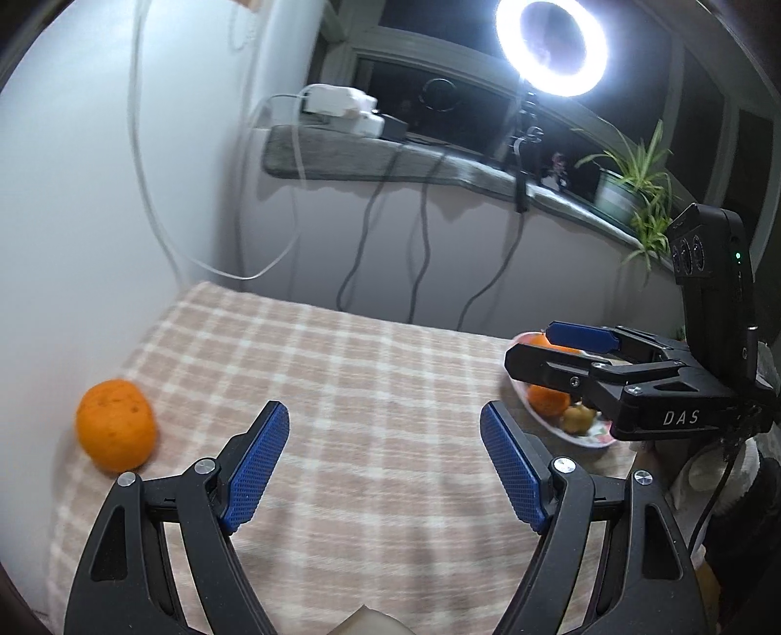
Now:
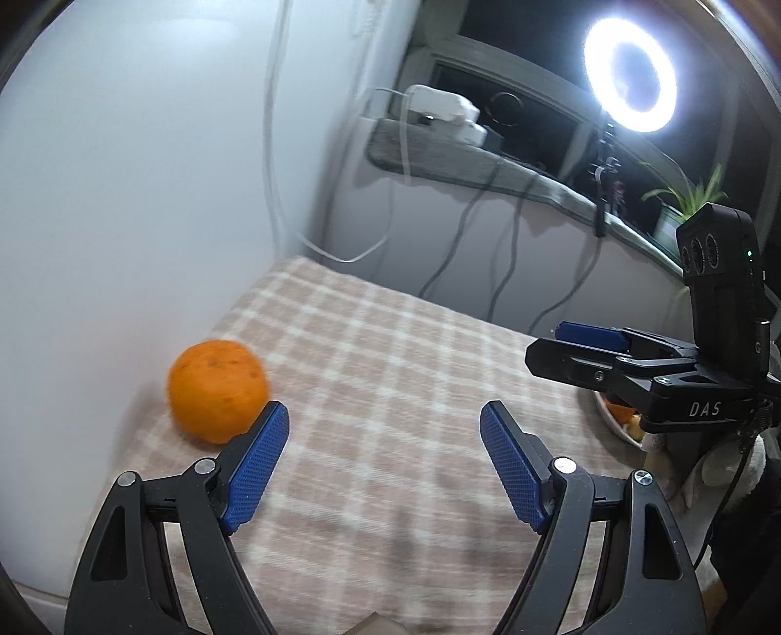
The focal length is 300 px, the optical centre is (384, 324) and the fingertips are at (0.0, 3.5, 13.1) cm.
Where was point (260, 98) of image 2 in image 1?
[124, 144]
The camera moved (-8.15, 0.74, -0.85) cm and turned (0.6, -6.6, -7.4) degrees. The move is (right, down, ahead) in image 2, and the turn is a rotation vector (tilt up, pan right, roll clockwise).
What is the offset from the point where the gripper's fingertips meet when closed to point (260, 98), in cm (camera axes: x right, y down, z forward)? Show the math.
Same point in image 1: (124, 144)
Lens distortion: too large to triangulate
Depth by eye ≈ 18.0 cm
Right of the camera ≈ -10.3 cm
Down from the camera ≈ -18.6 cm
From the fingertips = (right, down, depth) − fingertips = (-10.3, -18.6, 18.0) − (0.0, 3.5, 13.1) = (-10.3, -22.1, 4.9) cm
Between the fingers? no
